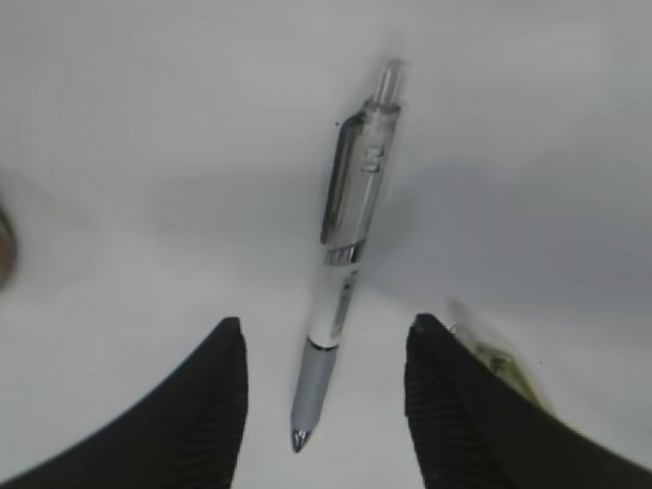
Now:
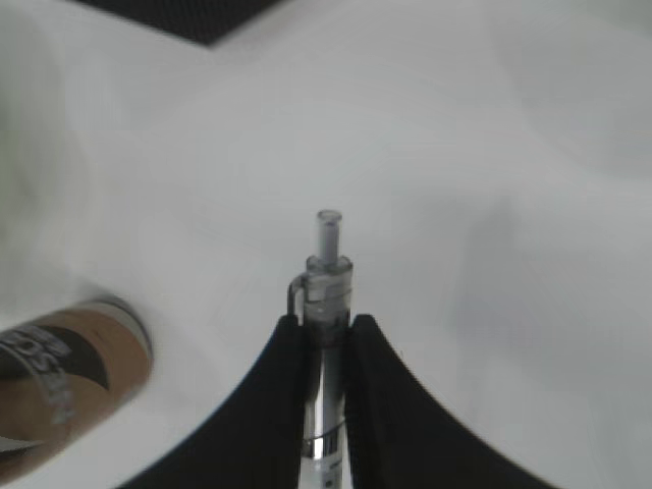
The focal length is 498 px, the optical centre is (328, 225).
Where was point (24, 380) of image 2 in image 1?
out of view
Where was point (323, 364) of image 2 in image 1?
moved
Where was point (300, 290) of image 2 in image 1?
moved
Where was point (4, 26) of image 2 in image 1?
out of view
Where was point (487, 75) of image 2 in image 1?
out of view
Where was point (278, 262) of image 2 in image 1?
[126, 28]
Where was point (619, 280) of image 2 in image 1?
out of view
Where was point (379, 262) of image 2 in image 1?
out of view
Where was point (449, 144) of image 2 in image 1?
out of view
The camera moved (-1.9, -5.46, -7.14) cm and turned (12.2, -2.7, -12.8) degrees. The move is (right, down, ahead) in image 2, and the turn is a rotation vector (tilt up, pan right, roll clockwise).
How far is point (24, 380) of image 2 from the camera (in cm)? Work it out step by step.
In image 1: out of view, so can't triangulate
Estimated depth ≈ 20.3 cm
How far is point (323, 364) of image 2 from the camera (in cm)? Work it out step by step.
In image 1: it moved, so can't triangulate
Estimated depth ≈ 11.4 cm
